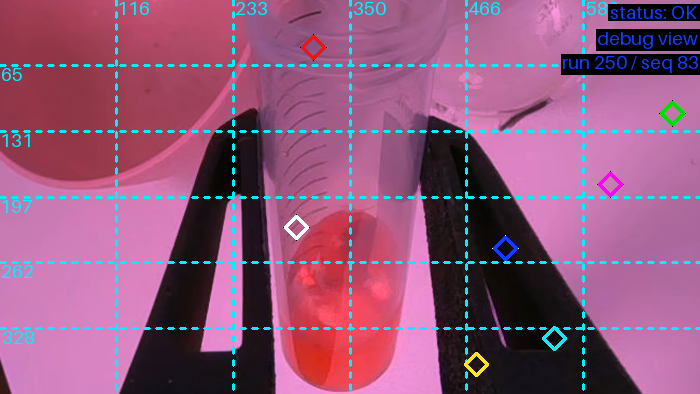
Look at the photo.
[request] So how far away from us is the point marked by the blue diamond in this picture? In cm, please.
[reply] 9.8cm
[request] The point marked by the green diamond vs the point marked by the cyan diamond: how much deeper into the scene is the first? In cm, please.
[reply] 17.2cm
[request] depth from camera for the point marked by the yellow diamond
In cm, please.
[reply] 8.4cm
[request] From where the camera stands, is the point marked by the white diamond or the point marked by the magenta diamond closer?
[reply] the point marked by the white diamond
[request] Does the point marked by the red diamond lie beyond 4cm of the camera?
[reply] yes
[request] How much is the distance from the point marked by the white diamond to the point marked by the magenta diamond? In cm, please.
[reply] 17.0cm
